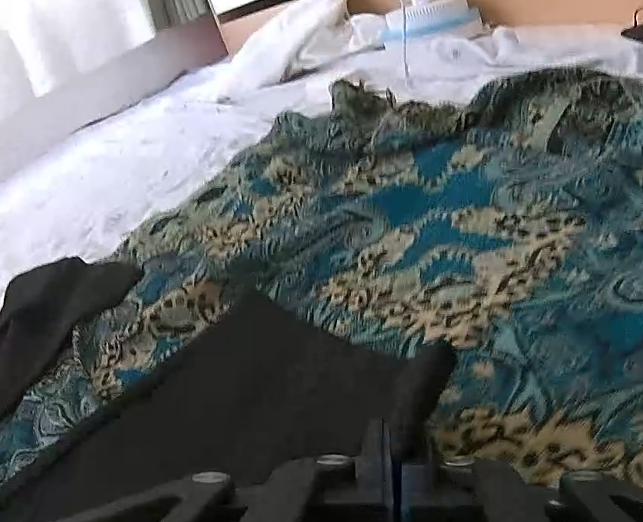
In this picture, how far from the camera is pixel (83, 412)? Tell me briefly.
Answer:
That's 29.4 cm.
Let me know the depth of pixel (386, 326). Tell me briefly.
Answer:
It's 24.9 cm away.
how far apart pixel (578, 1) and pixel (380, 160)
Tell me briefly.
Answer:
I get 44.4 cm.
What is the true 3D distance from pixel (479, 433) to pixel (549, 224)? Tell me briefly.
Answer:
Estimated: 12.6 cm.
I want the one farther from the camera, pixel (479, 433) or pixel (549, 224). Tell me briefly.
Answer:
Pixel (549, 224) sits farther back.
